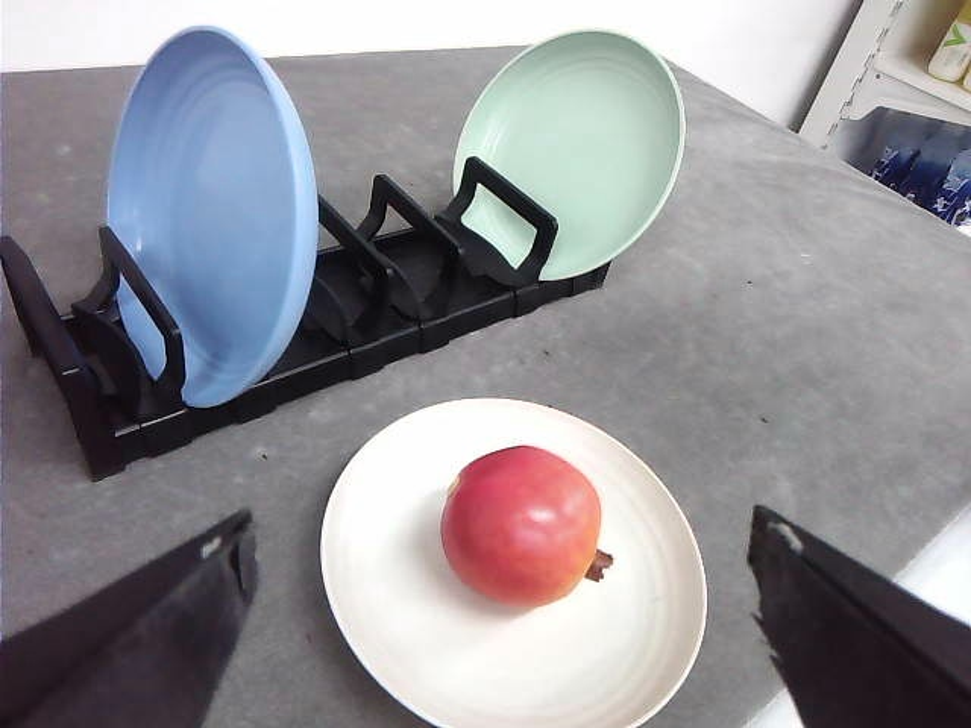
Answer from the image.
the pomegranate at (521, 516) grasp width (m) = 0.08
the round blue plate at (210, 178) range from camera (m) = 0.42
